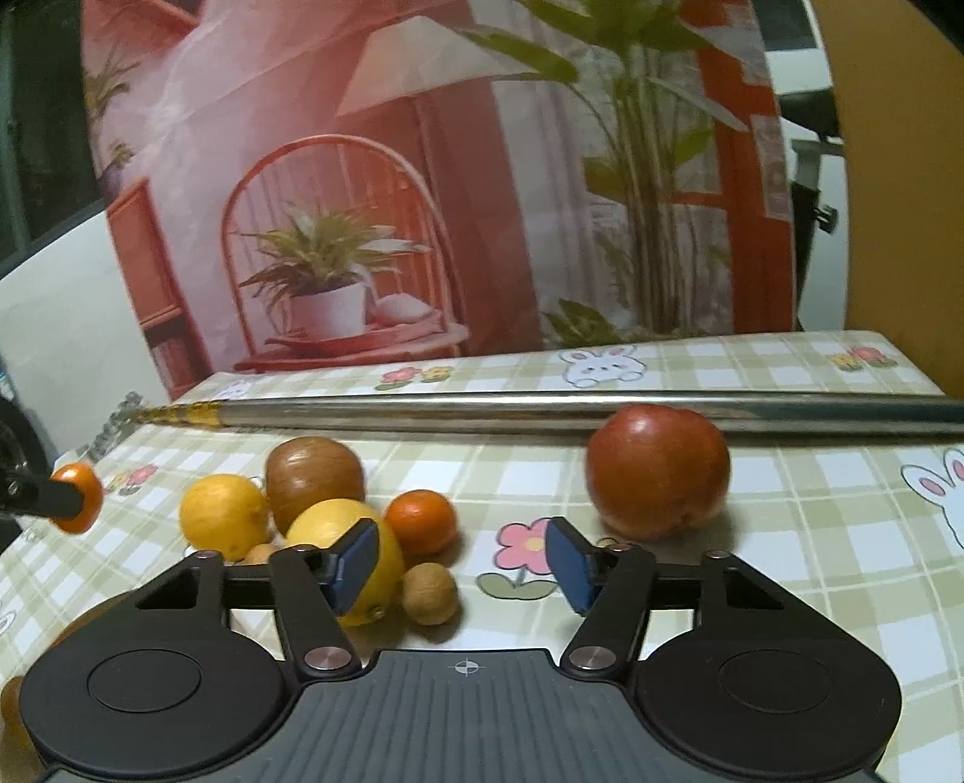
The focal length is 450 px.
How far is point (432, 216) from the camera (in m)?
0.591
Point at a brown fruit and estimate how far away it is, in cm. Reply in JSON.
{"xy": [657, 463], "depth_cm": 17.9}
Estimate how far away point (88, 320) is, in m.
1.038
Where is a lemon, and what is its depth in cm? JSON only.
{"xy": [319, 526], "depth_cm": 19.1}
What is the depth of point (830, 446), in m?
0.214
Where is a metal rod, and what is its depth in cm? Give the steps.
Location: (463, 411)
Edge pixels: (549, 391), (549, 431)
Size in pixels = 431 − 391 = 40 px
Real size ≈ 2.6 cm
Distance = focal length × real size ÷ size in pixels = 450 × 2.6 ÷ 40 = 29.2 cm
